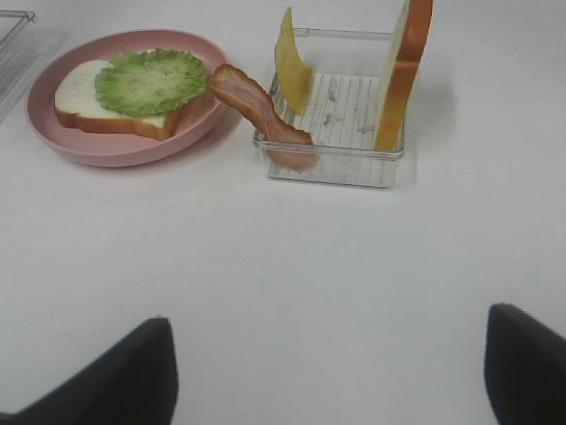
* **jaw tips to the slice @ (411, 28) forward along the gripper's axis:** 13.7 inches
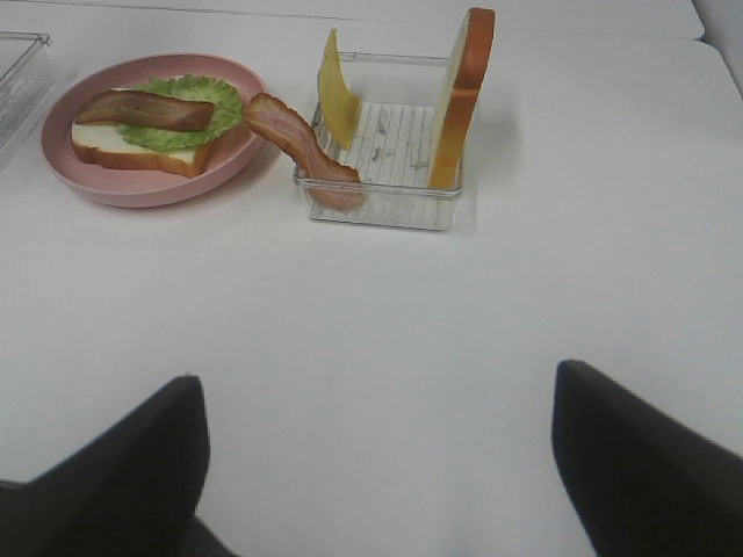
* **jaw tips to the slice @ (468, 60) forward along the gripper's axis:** 13.6 inches
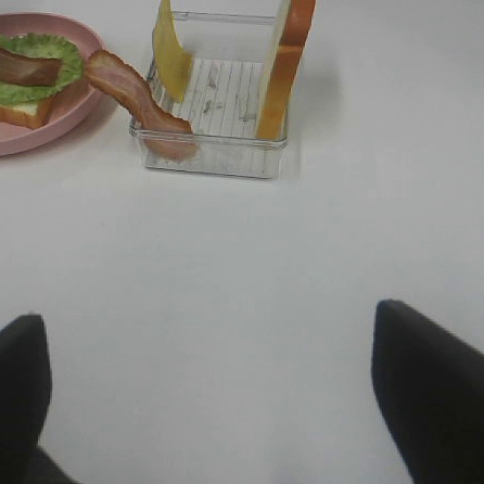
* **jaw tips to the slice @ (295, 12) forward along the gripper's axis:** 13.7 inches
